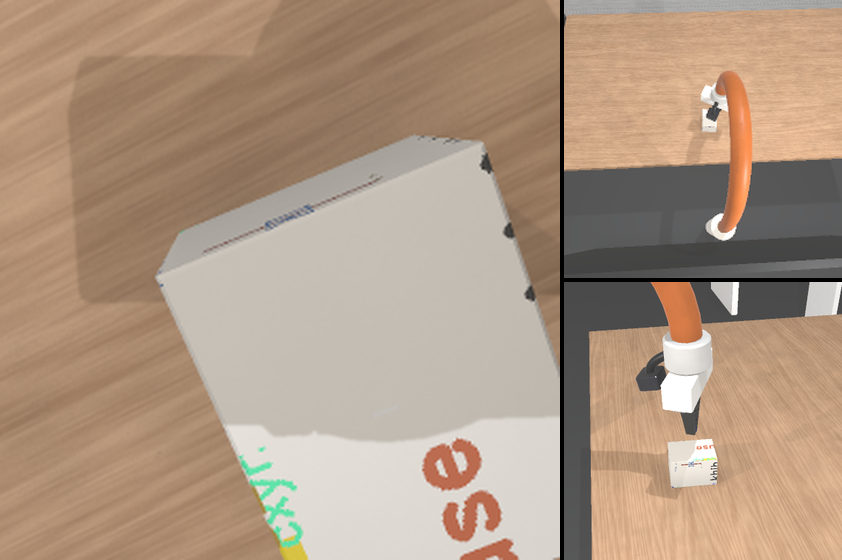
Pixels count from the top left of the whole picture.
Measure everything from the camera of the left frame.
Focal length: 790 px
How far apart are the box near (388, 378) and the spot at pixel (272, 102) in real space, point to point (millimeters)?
76
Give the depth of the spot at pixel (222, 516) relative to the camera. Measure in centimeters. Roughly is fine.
20
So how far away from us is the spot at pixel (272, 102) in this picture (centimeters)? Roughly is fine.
18
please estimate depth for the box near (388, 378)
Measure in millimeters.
138
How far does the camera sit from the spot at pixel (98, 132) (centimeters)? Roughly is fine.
18
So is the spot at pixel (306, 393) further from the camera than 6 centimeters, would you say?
yes
